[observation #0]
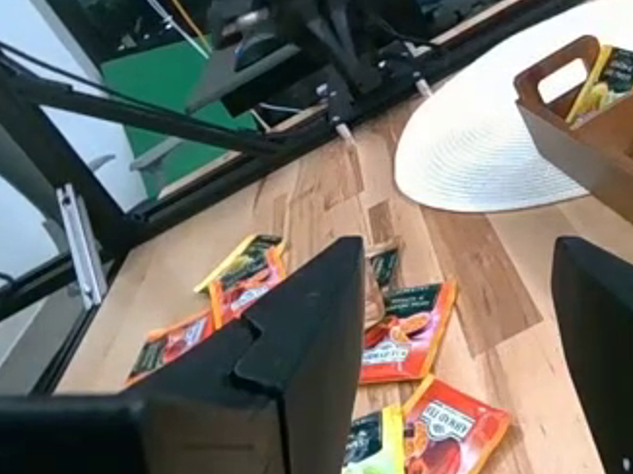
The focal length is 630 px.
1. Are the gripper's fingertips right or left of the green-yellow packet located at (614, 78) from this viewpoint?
left
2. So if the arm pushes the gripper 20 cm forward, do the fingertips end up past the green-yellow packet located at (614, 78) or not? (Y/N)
N.
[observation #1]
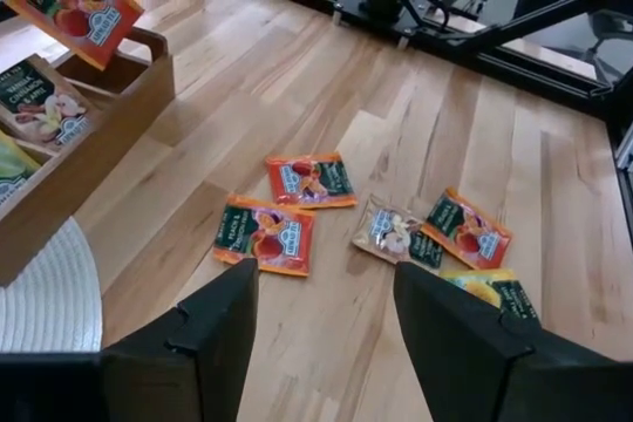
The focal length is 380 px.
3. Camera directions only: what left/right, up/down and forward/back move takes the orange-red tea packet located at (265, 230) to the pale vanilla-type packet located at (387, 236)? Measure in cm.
right: 10.3 / down: 0.6 / forward: 1.7
